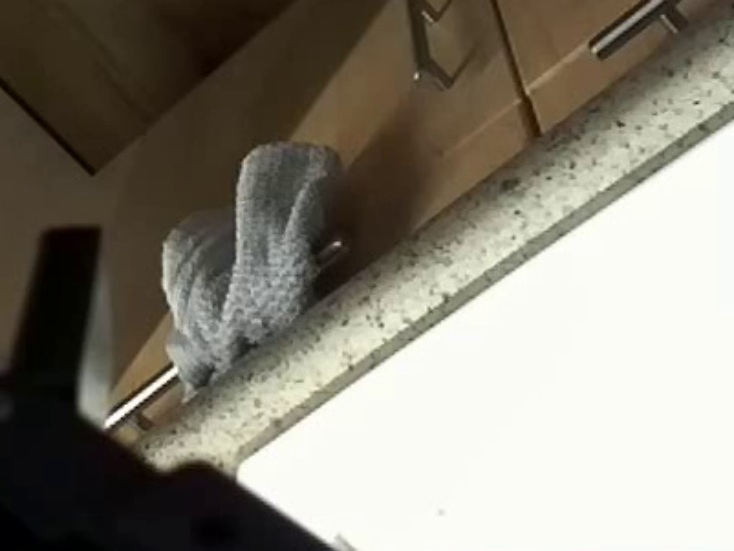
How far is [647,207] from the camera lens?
1.991 feet

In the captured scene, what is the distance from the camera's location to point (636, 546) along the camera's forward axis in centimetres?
69.6

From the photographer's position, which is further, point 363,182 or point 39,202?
point 39,202

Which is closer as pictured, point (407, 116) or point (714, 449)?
point (714, 449)

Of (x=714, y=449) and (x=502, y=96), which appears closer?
(x=714, y=449)

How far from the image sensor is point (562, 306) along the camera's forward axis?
63.1 cm

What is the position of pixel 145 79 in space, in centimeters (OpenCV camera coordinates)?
(-24.4, -21.6, 145.1)

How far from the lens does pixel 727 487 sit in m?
0.679

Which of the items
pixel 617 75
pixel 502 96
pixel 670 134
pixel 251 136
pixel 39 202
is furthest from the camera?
pixel 39 202

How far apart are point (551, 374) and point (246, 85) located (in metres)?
0.694

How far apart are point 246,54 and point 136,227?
0.272 m

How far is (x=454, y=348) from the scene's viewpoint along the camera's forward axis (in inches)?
25.24

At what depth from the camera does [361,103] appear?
0.927 metres

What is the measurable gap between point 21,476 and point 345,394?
21.65 inches

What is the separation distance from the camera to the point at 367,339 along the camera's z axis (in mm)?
644

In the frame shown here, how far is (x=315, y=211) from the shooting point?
740 millimetres

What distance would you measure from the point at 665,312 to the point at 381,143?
0.807ft

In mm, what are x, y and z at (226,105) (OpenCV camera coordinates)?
(-136, -164, 1271)

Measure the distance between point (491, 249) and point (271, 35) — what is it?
78.4 centimetres

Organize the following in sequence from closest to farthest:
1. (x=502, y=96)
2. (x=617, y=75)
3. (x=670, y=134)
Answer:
(x=670, y=134), (x=617, y=75), (x=502, y=96)

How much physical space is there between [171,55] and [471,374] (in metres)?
0.882

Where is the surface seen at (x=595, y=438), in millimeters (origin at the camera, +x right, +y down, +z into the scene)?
(107, 76, 665)

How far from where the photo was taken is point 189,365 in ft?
2.349
